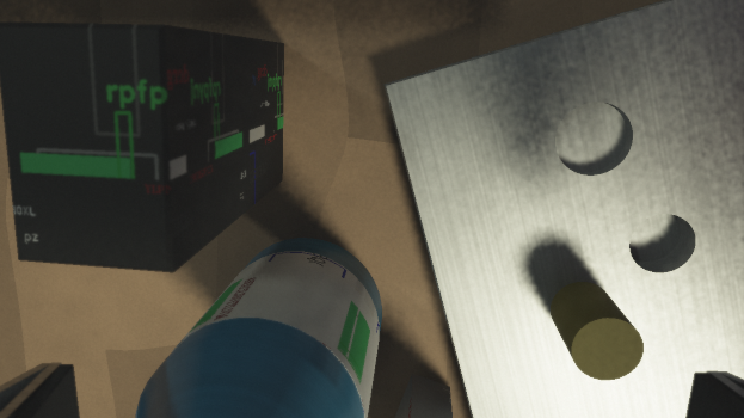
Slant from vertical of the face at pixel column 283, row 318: 1 degree
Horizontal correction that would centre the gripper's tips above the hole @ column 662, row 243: 7.1cm
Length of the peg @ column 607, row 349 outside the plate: 2.6cm
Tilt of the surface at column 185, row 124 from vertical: 0 degrees
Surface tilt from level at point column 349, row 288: 90 degrees
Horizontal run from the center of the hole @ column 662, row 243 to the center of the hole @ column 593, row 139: 3.4cm
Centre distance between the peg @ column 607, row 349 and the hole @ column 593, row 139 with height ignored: 4.7cm
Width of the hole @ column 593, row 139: 1.9cm
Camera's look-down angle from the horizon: 77 degrees
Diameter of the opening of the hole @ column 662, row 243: 1.6cm
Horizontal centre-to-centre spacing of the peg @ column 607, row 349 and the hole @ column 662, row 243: 2.7cm
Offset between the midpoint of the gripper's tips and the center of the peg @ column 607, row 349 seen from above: 5.2cm
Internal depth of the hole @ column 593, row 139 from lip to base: 0.5cm
